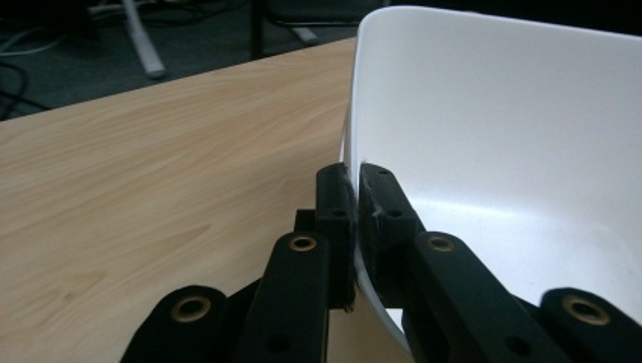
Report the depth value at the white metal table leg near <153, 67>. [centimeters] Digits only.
135.2

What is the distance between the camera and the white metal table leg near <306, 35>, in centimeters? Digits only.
163.6

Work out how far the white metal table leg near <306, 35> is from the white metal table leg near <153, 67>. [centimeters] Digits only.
72.9

